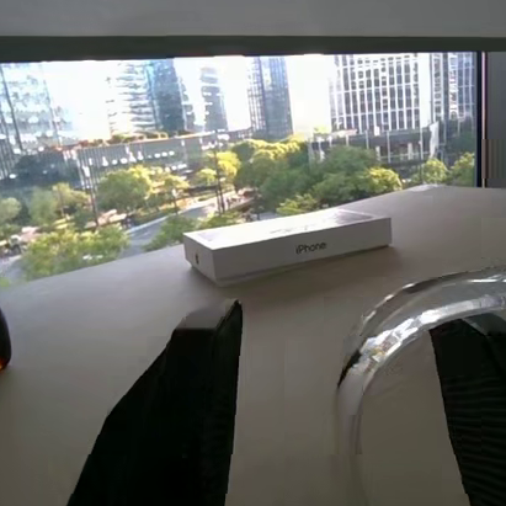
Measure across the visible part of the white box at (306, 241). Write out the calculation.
Real size ≈ 18.6 cm
Endpoints: (189, 261), (390, 227)
Size in the image = √((390 - 189)² + (261 - 227)²) = 204 px
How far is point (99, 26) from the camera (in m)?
0.536
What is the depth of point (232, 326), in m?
0.091
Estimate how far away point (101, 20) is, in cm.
53.6
